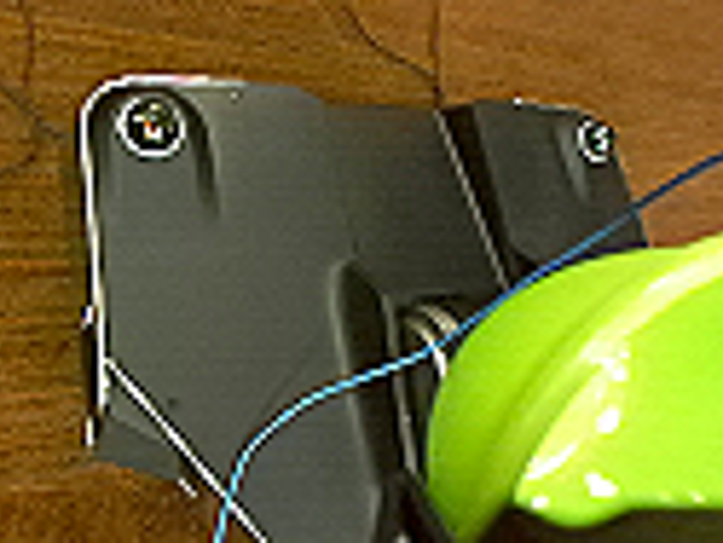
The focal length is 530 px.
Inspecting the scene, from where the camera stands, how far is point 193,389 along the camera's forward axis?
1.315 ft

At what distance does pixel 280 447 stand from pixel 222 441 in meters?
0.045

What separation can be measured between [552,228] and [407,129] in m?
0.204

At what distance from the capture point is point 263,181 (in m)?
0.477

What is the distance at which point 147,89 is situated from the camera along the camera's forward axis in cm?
44.9

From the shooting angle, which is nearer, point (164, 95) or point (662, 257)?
point (662, 257)

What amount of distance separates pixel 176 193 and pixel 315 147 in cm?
14.3

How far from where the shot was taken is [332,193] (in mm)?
501

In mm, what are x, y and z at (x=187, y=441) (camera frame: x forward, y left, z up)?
(388, 130, -128)

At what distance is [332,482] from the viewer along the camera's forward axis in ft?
1.378

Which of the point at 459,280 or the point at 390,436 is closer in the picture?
the point at 390,436

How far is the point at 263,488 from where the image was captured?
39.9cm

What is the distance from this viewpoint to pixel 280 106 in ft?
1.671

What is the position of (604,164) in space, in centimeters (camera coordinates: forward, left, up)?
(69.1, -31.3, 13.9)

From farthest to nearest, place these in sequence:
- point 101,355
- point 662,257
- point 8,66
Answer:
point 8,66, point 101,355, point 662,257

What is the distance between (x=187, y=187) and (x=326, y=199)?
0.127 metres

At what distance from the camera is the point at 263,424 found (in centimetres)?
41.1

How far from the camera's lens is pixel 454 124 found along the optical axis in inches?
25.27

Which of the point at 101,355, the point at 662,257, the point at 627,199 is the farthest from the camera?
the point at 627,199

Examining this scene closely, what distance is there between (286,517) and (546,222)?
1.389ft

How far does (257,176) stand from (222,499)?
0.902 ft

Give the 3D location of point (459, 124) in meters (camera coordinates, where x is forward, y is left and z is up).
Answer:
(0.636, -0.118, 0.178)

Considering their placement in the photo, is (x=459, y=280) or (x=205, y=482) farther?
(x=459, y=280)
